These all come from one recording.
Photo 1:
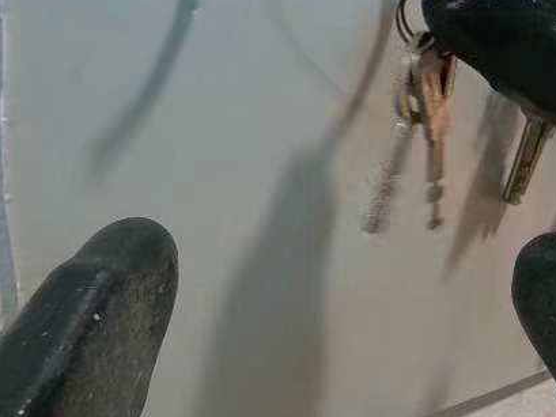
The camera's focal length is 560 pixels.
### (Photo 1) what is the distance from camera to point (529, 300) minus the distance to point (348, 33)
-62 millimetres.

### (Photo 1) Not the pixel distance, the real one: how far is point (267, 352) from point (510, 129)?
118 millimetres.

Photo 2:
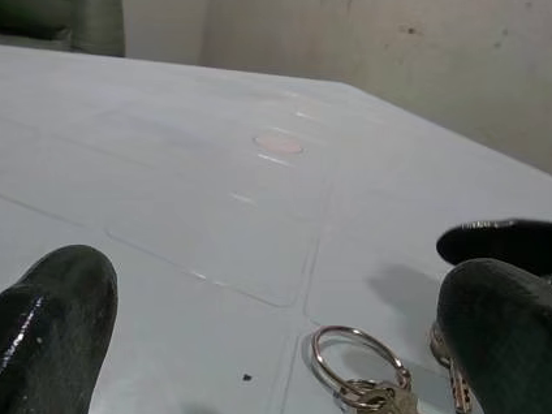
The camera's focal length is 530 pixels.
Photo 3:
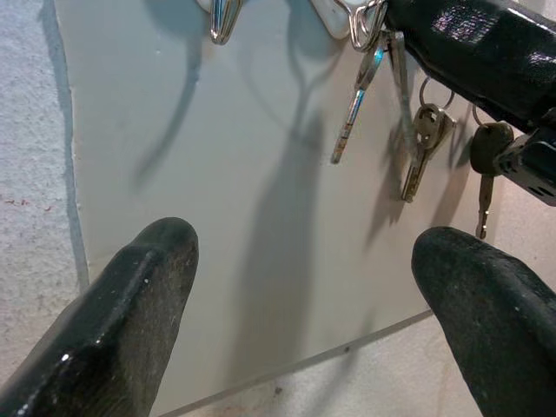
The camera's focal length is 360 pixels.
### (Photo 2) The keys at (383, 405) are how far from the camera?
195 millimetres.

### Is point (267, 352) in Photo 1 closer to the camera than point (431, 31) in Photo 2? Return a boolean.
True

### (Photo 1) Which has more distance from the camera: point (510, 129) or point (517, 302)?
Point (510, 129).

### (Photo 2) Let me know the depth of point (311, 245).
326 millimetres.

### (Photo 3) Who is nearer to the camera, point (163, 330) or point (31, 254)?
Point (163, 330).

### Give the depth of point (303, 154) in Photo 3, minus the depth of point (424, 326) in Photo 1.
-37 millimetres.

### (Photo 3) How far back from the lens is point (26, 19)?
108 millimetres.

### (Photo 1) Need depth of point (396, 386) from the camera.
206 millimetres.

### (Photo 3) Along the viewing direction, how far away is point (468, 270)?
77 millimetres.

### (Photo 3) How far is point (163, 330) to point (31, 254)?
79 millimetres.

